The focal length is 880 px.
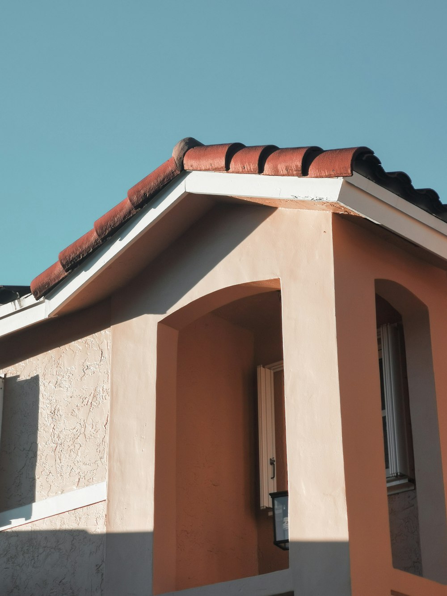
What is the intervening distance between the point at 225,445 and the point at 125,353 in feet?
3.96

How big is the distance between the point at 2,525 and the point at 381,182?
13.7 feet

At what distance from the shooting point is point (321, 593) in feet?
16.9

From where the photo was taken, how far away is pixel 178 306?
22.2ft

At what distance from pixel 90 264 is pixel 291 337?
1.92 meters

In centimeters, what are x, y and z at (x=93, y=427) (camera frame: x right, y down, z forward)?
(-103, 103, 701)

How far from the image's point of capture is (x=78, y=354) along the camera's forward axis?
7.39 metres

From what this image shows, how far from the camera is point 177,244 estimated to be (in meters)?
7.02

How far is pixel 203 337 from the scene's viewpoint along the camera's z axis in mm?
7629

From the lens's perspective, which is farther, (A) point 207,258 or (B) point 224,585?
(A) point 207,258

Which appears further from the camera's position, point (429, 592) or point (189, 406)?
point (189, 406)

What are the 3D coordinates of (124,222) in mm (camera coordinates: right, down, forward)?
(-748, -574, 6695)

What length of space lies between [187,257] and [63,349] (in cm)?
145

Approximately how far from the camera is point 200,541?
689cm

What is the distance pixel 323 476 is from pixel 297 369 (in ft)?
2.41

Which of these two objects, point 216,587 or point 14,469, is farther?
point 14,469

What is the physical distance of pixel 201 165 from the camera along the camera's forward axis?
20.7 feet

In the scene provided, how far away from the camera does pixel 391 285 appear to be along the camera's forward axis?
6344mm

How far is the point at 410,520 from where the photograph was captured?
6.53 meters

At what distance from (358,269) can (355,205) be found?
56 centimetres

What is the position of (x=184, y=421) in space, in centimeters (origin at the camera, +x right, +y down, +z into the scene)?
(-31, 100, 714)
